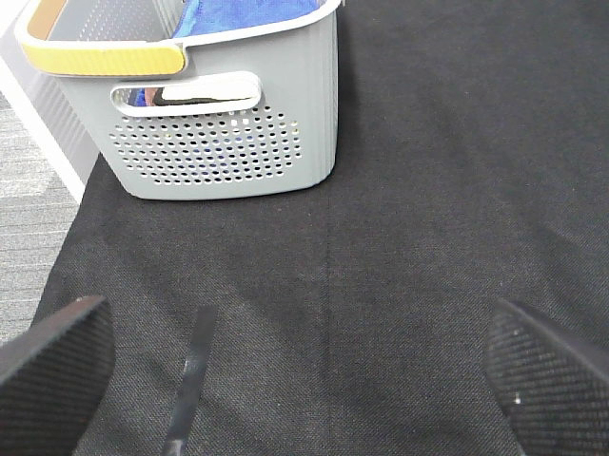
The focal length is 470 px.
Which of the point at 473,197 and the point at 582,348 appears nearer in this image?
the point at 582,348

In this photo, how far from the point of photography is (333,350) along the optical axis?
36.1cm

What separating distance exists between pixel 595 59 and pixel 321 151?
36.0 cm

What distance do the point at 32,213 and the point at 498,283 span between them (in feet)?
4.593

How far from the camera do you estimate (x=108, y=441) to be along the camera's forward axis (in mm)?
331

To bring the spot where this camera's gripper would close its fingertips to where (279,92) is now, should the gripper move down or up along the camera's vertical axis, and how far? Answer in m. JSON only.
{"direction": "up", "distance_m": 0.122}

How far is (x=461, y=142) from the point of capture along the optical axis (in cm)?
48.7

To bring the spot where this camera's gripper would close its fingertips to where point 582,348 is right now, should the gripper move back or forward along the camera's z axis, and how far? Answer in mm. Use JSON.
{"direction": "back", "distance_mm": 21}

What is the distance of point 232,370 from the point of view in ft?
1.173

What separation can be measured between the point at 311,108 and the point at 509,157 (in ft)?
0.704

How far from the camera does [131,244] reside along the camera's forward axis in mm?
451

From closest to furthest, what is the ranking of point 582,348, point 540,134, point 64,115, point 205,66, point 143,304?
point 582,348
point 205,66
point 143,304
point 540,134
point 64,115

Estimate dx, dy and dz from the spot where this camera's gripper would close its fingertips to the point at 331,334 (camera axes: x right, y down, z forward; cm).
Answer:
(2.3, 6.9, 24.9)

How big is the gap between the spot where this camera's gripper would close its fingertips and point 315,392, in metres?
0.243

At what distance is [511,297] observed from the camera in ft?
1.225

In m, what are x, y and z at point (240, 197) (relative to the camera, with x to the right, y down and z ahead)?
(-0.062, -0.010, 0.468)

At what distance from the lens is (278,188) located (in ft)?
1.507

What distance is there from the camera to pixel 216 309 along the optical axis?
0.396 metres

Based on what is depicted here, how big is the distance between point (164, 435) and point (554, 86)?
1.686 ft

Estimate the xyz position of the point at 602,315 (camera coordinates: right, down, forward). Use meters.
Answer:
(0.225, 0.082, 0.356)

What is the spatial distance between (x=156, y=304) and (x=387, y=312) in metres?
0.196

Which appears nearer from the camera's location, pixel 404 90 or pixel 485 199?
pixel 485 199

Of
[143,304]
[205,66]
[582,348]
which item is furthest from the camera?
[143,304]

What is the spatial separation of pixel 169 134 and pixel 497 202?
0.299 metres

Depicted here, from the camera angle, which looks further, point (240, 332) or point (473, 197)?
point (473, 197)

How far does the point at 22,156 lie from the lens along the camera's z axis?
156.4cm

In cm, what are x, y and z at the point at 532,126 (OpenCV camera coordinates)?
(23.7, -8.3, 48.8)
